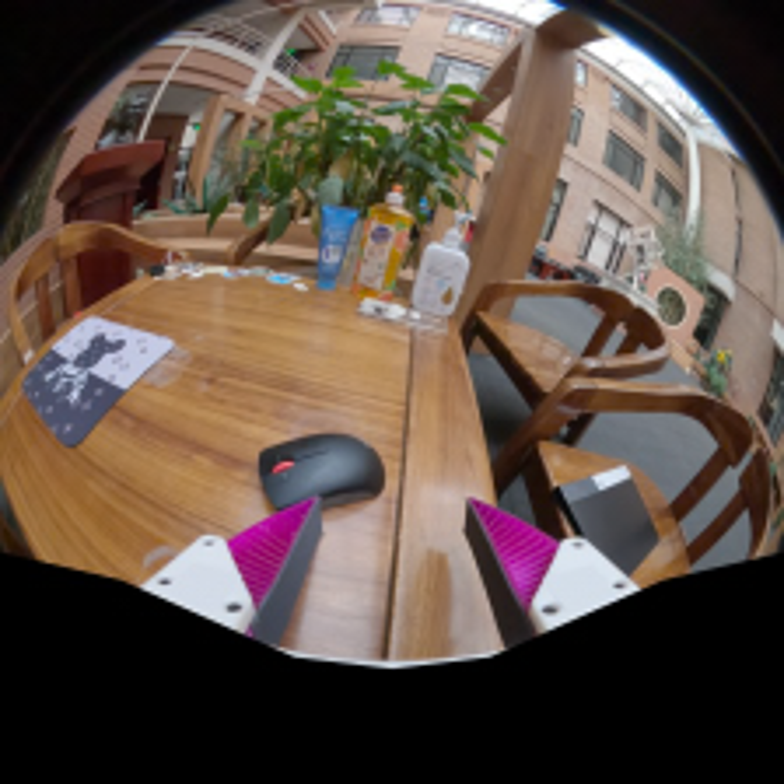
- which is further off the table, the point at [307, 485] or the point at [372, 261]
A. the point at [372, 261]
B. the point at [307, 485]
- A. the point at [372, 261]
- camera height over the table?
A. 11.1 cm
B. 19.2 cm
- B. 19.2 cm
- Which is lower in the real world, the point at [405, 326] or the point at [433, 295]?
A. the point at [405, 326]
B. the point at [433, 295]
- A. the point at [405, 326]
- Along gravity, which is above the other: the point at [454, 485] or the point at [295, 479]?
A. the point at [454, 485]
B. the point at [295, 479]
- B. the point at [295, 479]
